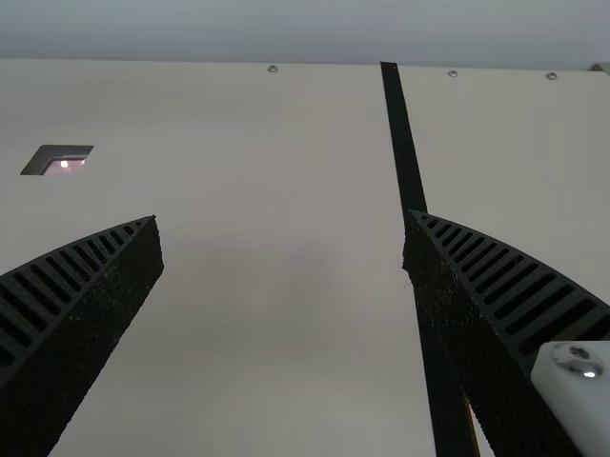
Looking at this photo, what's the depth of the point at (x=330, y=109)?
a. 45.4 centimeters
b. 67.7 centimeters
a
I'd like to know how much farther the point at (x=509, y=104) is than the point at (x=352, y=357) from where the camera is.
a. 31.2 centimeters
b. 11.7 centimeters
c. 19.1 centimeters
c
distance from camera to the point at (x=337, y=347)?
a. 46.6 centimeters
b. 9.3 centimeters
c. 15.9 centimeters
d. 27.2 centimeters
d
